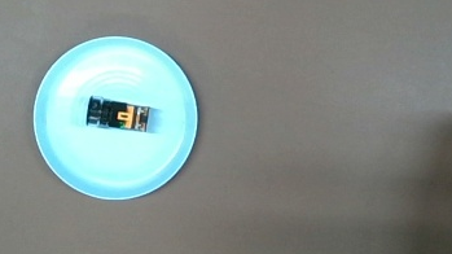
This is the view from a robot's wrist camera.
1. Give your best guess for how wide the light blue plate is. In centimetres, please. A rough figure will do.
Roughly 19 cm.
